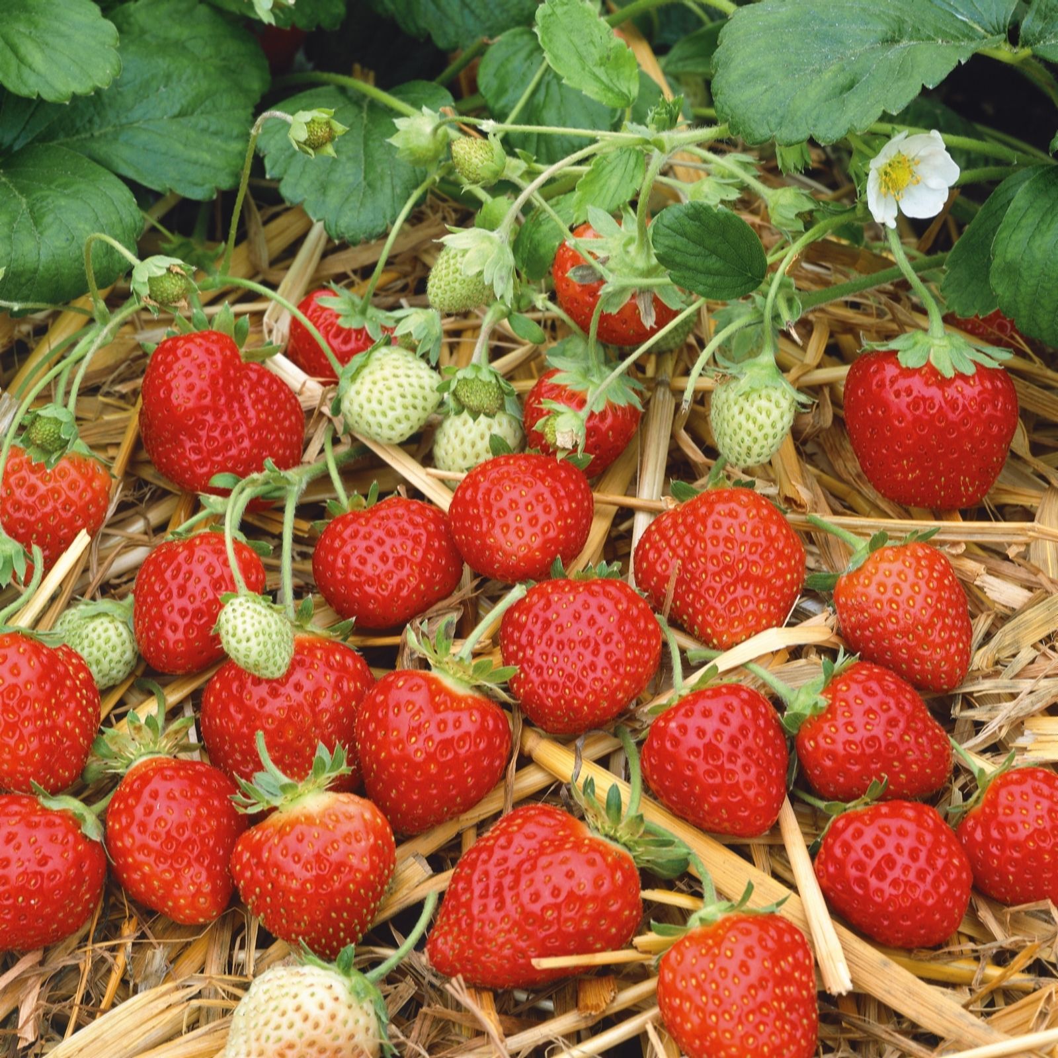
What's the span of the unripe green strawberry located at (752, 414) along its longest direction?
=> About 28 mm
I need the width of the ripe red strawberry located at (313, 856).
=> About 36 mm
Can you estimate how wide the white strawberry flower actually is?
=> About 25 mm
